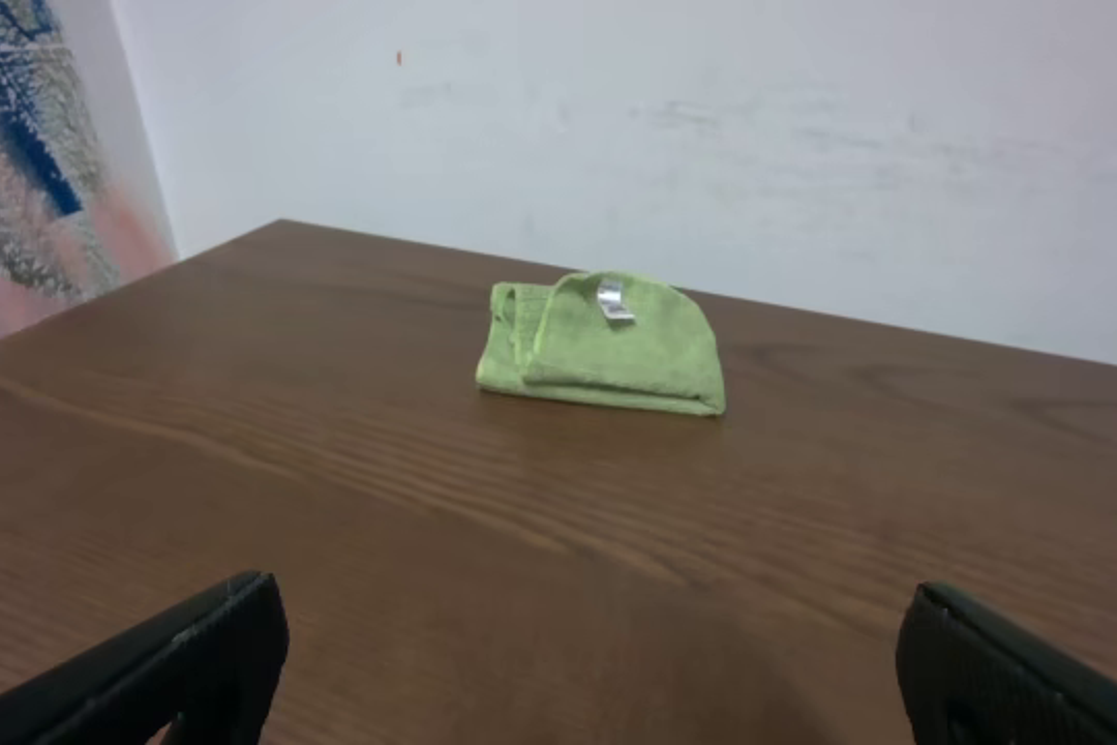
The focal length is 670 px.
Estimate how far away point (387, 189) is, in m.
0.709
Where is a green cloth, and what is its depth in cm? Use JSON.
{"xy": [567, 354], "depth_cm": 44.6}
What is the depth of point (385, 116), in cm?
67.3
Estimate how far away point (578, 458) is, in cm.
40.1
